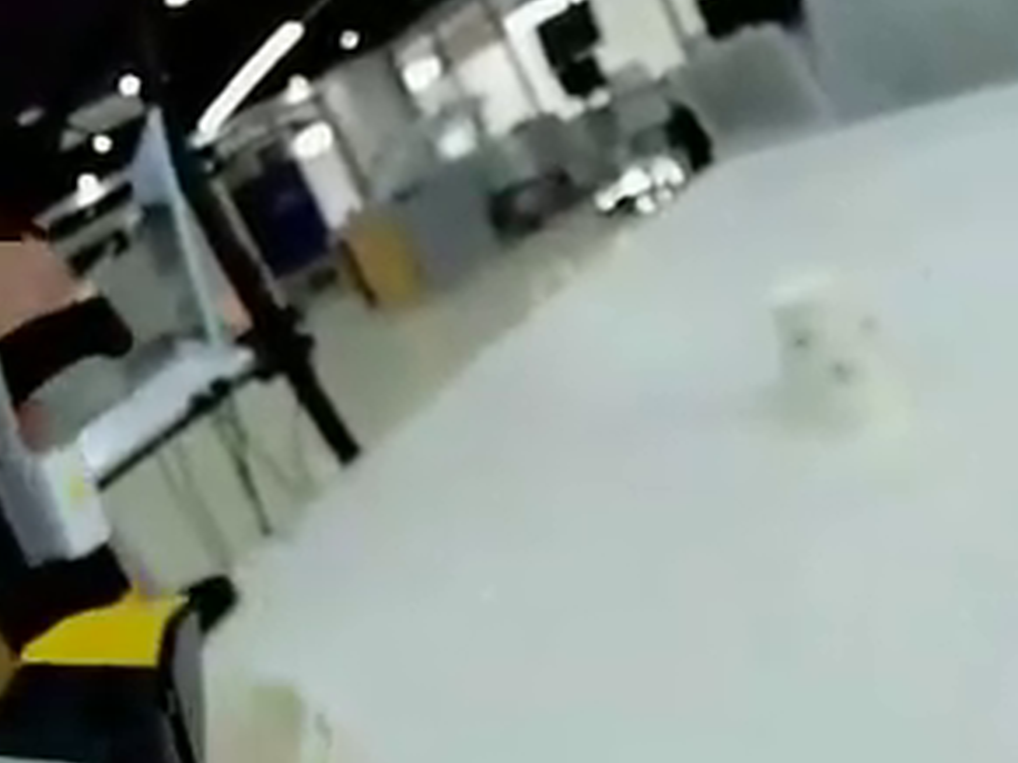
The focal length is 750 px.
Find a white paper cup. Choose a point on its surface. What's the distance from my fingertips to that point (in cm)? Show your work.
Where the fingertips would meet: pixel (678, 596), depth: about 12.8 cm
White paper cup: pixel (834, 369), depth: about 38.9 cm
Forward = object depth - fingertip depth = 38.9 - 12.8 = 26.1 cm
Right of the fingertips: about 10.6 cm
Down from the fingertips: about -1.4 cm
Distance = sqrt(forward^2 + right^2 + down^2) = sqrt(26.1^2 + 10.6^2 + (-1.4)^2) = 28.2 cm
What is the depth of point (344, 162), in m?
5.25
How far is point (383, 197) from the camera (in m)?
5.21
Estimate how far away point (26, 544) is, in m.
0.16
